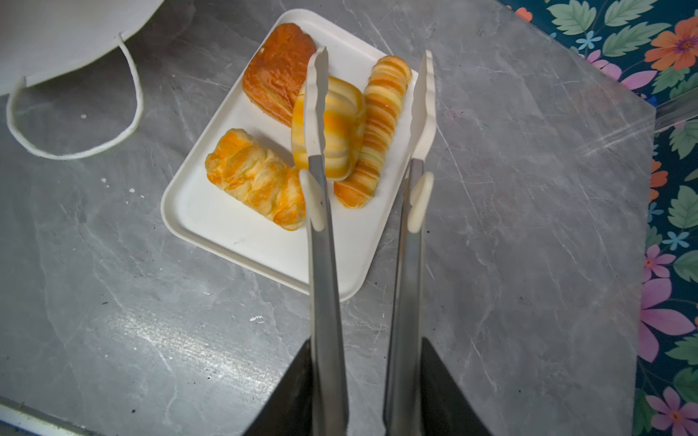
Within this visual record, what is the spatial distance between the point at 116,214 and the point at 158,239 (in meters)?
0.045

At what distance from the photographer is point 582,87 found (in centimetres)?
43.2

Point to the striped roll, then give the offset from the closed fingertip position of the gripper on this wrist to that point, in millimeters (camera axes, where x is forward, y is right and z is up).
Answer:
(342, 128), offset (136, -20, 123)

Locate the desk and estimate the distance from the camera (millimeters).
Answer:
(529,226), 346 millimeters

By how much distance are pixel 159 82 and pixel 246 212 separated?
6.88 inches

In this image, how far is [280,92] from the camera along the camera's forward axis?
26.5cm

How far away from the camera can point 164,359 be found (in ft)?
0.750

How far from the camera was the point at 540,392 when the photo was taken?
29.9 centimetres

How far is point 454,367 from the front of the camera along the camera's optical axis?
0.930 ft

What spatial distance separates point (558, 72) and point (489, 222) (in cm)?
30.7

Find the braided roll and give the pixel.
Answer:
[256, 177]

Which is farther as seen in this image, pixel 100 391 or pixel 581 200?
pixel 581 200

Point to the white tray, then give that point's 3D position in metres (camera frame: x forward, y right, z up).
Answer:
(233,233), at (0.260, -0.140, -0.023)

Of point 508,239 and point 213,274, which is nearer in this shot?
point 213,274

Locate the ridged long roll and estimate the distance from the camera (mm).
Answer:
(381, 124), 291 mm

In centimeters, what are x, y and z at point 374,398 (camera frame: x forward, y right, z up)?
(25.9, 1.0, -18.6)

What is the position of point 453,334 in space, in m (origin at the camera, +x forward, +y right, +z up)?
(0.291, 0.105, -0.138)

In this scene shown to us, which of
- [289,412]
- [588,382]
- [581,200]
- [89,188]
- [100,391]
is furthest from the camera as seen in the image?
[581,200]

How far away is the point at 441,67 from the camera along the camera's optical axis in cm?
37.2

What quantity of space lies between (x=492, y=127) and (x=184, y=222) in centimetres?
41.5

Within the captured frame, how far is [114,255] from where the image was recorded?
236mm

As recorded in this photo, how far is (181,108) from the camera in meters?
0.278
